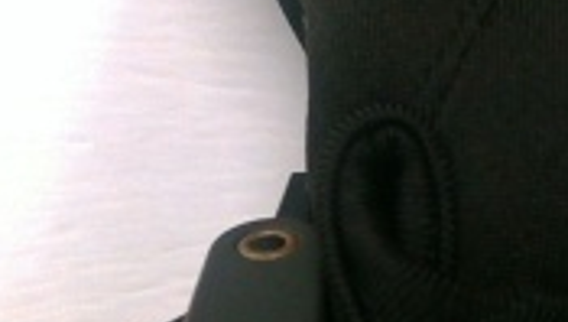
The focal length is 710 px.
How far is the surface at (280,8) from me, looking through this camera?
13.6 cm.
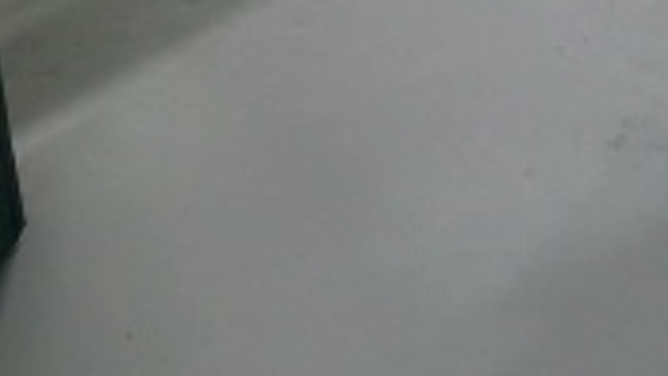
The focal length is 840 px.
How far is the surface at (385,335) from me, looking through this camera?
9.6 cm.
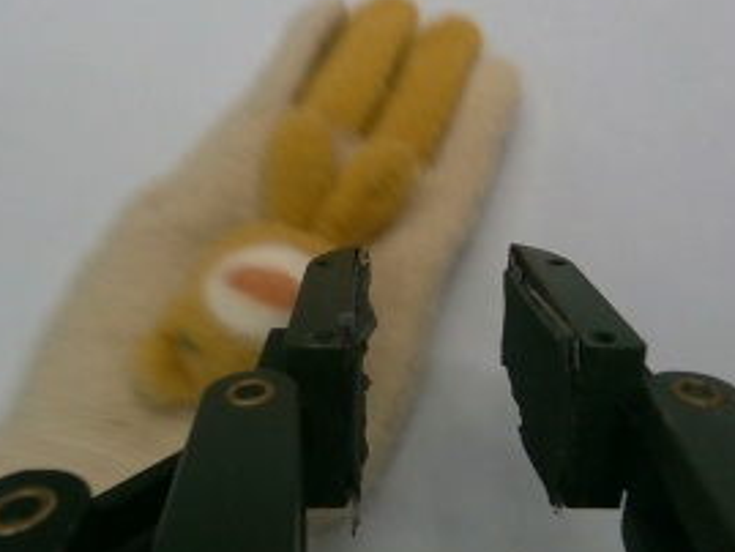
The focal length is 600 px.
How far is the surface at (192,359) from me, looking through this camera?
11.7 cm.
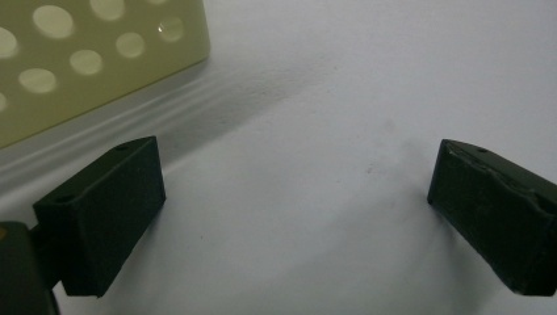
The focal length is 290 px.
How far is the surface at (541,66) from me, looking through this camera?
13.5 cm.
